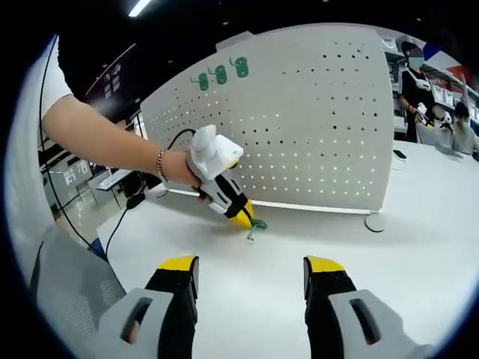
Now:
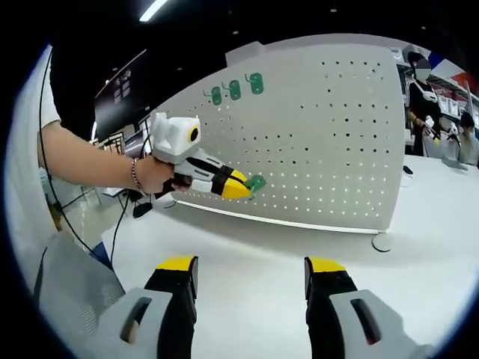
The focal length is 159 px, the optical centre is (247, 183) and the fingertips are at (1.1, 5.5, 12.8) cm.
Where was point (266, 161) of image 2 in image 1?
[253, 143]
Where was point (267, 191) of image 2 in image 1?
[255, 172]
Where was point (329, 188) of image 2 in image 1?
[318, 166]
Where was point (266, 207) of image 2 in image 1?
[255, 189]
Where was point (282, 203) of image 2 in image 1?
[271, 184]
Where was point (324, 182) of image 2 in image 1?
[312, 161]
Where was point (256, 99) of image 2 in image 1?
[242, 83]
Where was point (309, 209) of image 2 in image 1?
[298, 189]
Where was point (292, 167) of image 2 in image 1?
[279, 147]
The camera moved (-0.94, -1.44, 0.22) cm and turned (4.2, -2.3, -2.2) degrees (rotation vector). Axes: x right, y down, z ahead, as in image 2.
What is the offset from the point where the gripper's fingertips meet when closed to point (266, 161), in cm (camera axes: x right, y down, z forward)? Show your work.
Same point in image 1: (253, 143)
Lens distortion: small
Without the rotation = (253, 143) rotated by (-4.2, 2.3, 2.2) degrees = (261, 155)
Parallax in y = 155 - 161 = -6 px, too small to triangulate
Depth by eye ~ 32.5 cm
Right of the camera = (x - centre x) * depth / focal length = (266 - 247) * 32.5 / 159 = 3.9 cm
Down from the camera = (y - centre y) * depth / focal length = (161 - 183) * 32.5 / 159 = -4.5 cm
From the fingertips = (right, down, depth) - fingertips = (3.9, -4.5, 32.5) - (1.1, 5.5, 12.8) = (2.8, -10.0, 19.7) cm
Between the fingers? no
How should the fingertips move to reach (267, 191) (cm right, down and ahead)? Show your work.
Same point in image 1: (255, 172)
Lens distortion: small
Without the rotation = (255, 172) rotated by (-4.2, 2.3, 2.2) degrees = (262, 184)
Parallax in y = 184 - 191 = -7 px, too small to triangulate
Depth by eye ~ 35.3 cm
Right of the camera ~ 4.4 cm
Down from the camera ~ 1.6 cm
From the fingertips = (right, down, depth) - fingertips = (4.4, 1.6, 35.3) - (1.1, 5.5, 12.8) = (3.3, -3.9, 22.5) cm
Between the fingers? no
